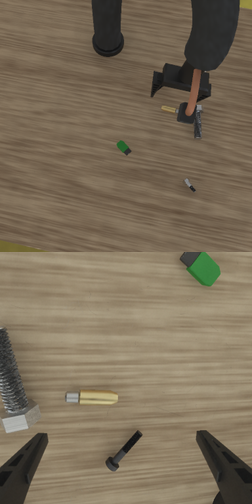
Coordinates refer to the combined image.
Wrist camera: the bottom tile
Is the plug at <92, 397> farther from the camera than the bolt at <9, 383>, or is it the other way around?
The plug is the more distant one.
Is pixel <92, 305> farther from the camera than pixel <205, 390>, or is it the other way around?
Pixel <205, 390> is the more distant one.
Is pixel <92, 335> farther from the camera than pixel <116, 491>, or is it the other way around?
Pixel <116, 491> is the more distant one.
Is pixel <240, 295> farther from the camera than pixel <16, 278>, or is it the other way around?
Pixel <240, 295> is the more distant one.
